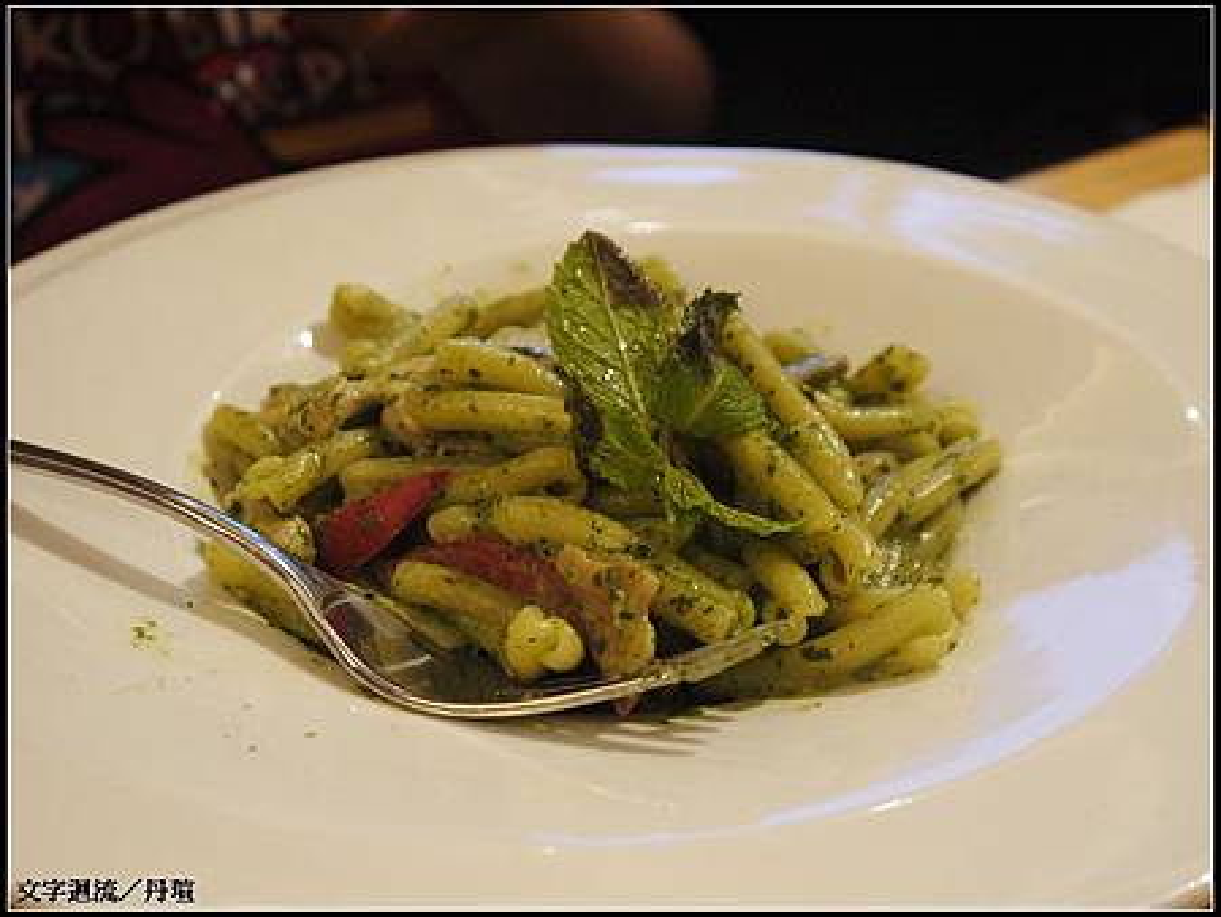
closest to lens, the point at (823, 269) or the silver fork at pixel (383, 630) = silver fork at pixel (383, 630)
d(the casarecce pasta at pixel (617, 484), the red tomato piece at pixel (503, 568)) (cm) = 3
the casarecce pasta at pixel (617, 484) distance from viewpoint (cm) = 43
the point at (90, 299) or the point at (915, 185) farther away = point at (915, 185)
depth of the red tomato piece at pixel (503, 568) (cm) = 44
